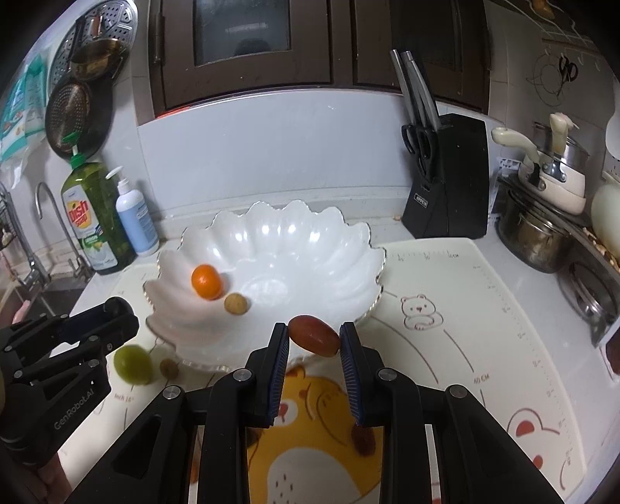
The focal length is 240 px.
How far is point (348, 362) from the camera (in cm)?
8.8
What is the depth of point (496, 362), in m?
0.205
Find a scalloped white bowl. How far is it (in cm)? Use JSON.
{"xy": [293, 259], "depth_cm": 35.1}
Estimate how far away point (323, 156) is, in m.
0.397
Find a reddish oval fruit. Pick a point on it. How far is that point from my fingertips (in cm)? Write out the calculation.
Where the fingertips would meet: pixel (315, 332), depth ≈ 12.9 cm
Reddish oval fruit: pixel (309, 331), depth ≈ 11.7 cm
Ahead = object depth - fingertip depth = 11.7 - 12.9 = -1.2 cm
Right of the fingertips ≈ -0.3 cm
Down from the fingertips ≈ -0.4 cm
Distance = sqrt(ahead^2 + right^2 + down^2) = sqrt((-1.2)^2 + (-0.3)^2 + (-0.4)^2) = 1.3 cm
